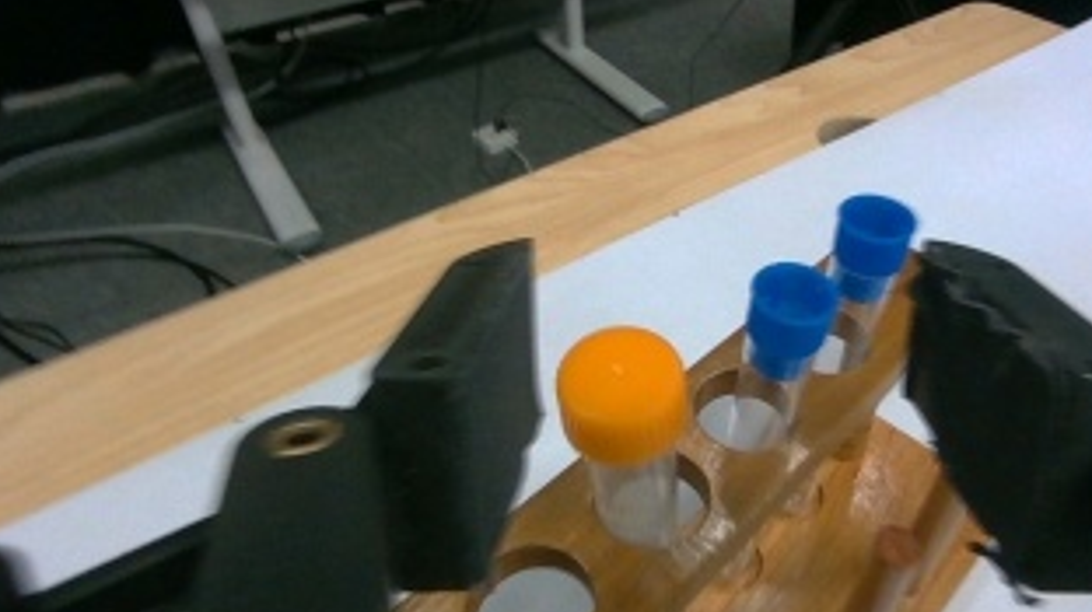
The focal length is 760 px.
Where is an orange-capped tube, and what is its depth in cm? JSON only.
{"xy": [621, 372], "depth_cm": 11.9}
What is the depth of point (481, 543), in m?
0.08
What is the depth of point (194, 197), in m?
1.42
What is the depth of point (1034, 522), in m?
0.07
